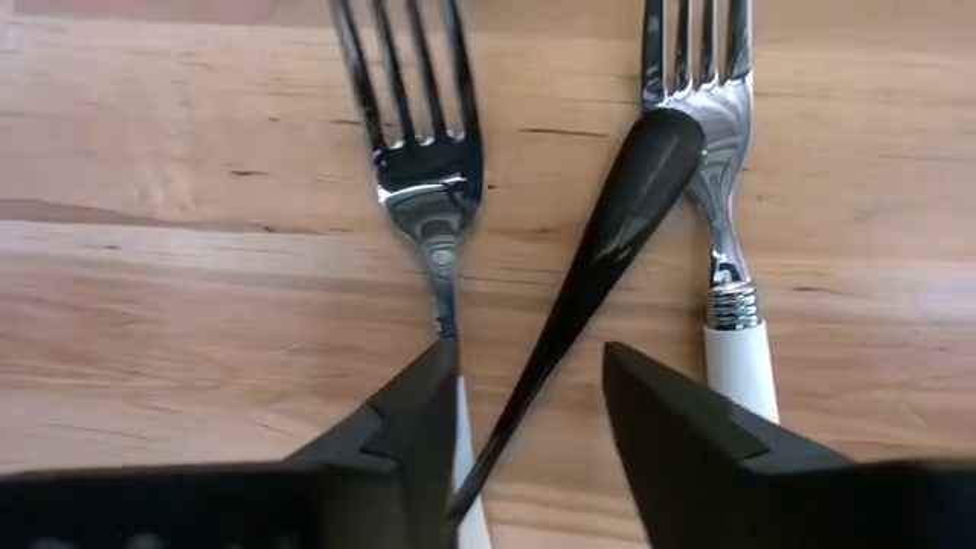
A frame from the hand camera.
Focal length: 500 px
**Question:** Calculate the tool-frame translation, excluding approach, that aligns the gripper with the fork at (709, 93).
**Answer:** Right: 3.5 cm, then up: 5.5 cm.

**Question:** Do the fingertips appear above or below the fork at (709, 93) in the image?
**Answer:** Below.

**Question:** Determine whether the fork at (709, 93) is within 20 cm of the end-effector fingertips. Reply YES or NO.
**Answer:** YES.

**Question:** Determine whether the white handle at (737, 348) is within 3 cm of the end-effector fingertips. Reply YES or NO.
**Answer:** NO.

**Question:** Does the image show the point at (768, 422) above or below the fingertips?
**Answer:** Below.

